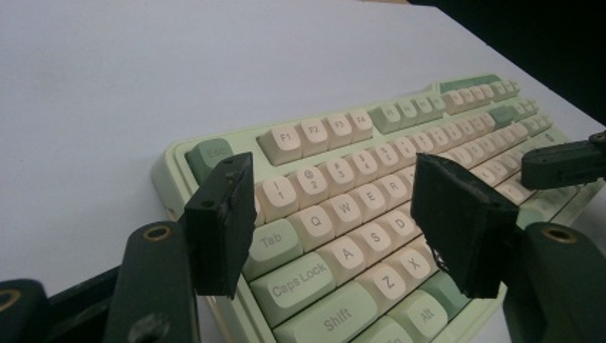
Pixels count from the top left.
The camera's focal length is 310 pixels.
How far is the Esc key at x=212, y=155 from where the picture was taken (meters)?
approximately 0.136 meters

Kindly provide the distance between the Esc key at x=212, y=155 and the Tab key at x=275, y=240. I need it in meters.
approximately 0.046 meters

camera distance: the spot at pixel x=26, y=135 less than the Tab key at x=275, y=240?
no

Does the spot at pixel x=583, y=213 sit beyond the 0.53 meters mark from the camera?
no

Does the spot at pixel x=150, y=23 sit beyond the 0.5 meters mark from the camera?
no

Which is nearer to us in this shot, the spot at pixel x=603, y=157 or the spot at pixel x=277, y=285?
the spot at pixel x=277, y=285

